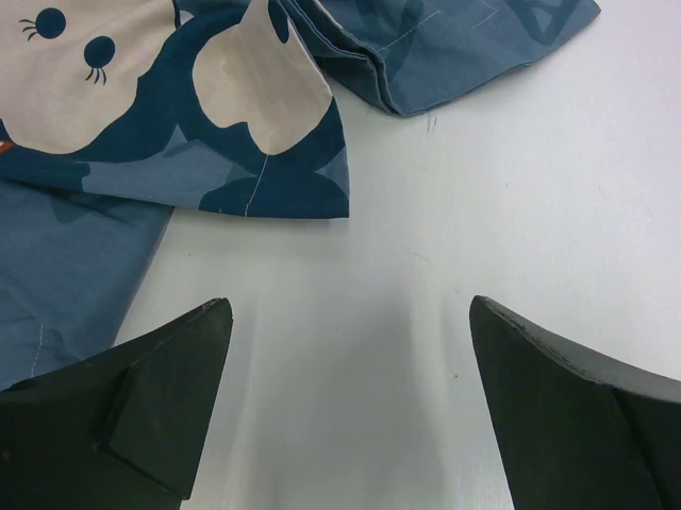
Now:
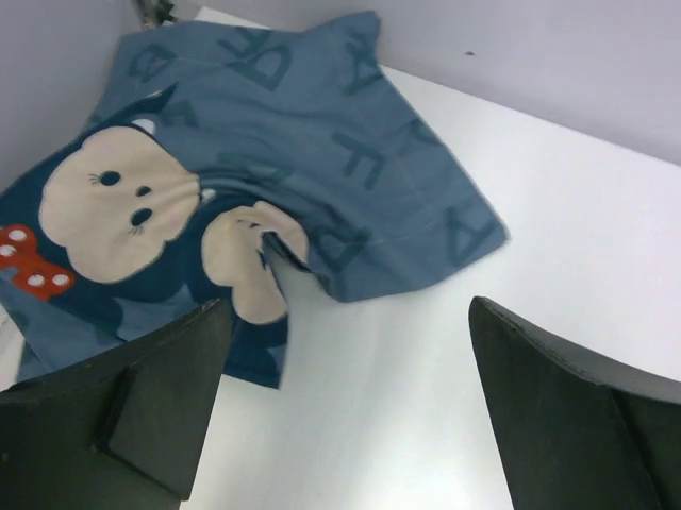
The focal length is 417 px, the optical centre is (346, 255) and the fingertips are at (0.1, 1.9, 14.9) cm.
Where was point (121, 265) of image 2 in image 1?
[83, 125]
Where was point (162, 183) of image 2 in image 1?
[120, 4]
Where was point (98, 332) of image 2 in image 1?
[55, 204]
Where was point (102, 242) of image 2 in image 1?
[49, 94]
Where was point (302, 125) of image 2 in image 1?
out of view
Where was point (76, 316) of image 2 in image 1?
[22, 189]
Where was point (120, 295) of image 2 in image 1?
[86, 159]
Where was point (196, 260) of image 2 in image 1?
[188, 99]
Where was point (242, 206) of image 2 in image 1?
[235, 23]
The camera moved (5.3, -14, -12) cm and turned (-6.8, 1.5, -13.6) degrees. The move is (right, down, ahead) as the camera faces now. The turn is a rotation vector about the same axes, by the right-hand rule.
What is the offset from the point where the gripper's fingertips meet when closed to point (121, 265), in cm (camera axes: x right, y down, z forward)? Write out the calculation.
In image 1: (83, 125)
Lens distortion: small
With the camera's turn undone = (83, 125) rotated by (6.8, -1.5, 13.6) degrees = (99, 1)
Disparity in y = 1 - 265 = -264 px
Pixels from centre = 1 - 255 = -254 px
Depth = (focal length × move down - pixels from centre × move ahead) / disparity = (417 × (-14) - (-254) × (-12)) / (-264) = (-5838 - 3048) / (-264) = -8886 / (-264) = 33.7 cm
Right of the camera = (x - centre x) × depth / focal length = (121 - 346) × 33.7 / 417 = -18.2 cm
Down from the camera = (y - centre y) × depth / focal length = (265 - 255) × 33.7 / 417 = 0.8 cm
Offset = (right, down, depth) - fingertips = (-18.2, 0.8, 33.7) - (0.1, 1.9, 14.9) = (-18.3, -1.1, 18.8) cm
Between the fingers? no
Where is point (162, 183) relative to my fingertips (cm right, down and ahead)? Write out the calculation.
In image 1: (120, 4)
Lens distortion: small
With the camera's turn undone = (120, 4) rotated by (6.8, -1.5, 13.6) degrees = (163, -127)
Disparity in y = -127 - 183 = -310 px
Pixels from centre = -127 - 255 = -382 px
Depth = (focal length × move down - pixels from centre × move ahead) / disparity = (417 × (-14) - (-382) × (-12)) / (-310) = (-5838 - 4584) / (-310) = -10422 / (-310) = 33.6 cm
Right of the camera ≈ -14.9 cm
Down from the camera ≈ -5.9 cm
Offset = (right, down, depth) - fingertips = (-14.9, -5.9, 33.6) - (0.1, 1.9, 14.9) = (-15.0, -7.8, 18.7) cm
Between the fingers? no
